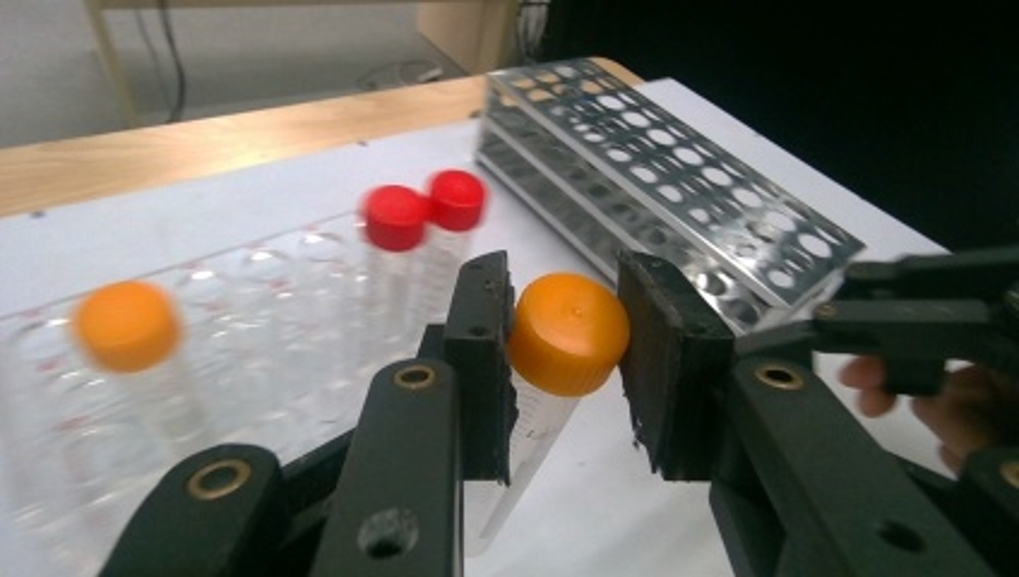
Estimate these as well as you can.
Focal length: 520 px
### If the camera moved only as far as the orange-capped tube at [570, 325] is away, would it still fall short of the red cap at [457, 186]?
yes

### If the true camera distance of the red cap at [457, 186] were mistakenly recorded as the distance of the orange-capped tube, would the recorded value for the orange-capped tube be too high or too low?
too high

